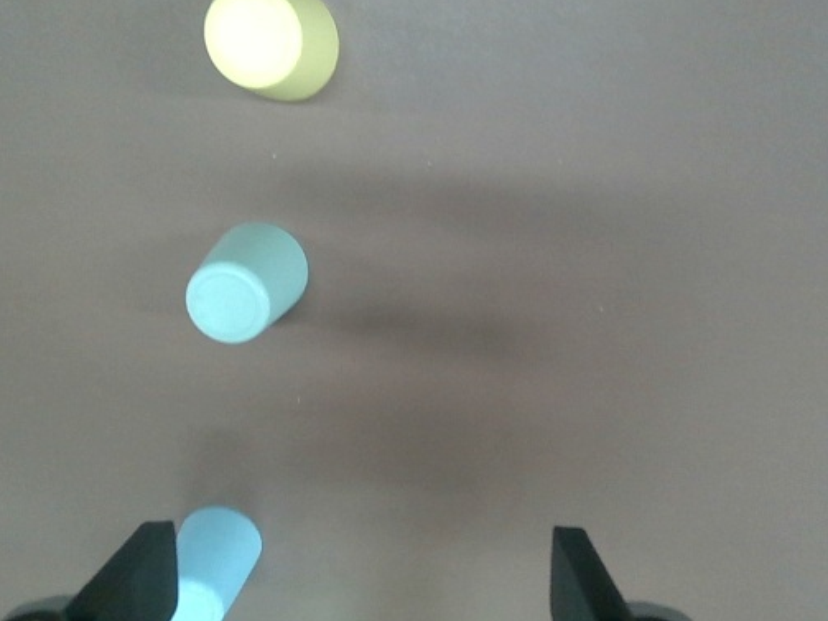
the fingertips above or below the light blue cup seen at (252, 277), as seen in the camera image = below
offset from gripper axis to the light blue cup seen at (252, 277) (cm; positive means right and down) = (-8.9, -5.1)
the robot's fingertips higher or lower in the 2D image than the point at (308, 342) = lower
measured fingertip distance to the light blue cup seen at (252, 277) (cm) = 27.3
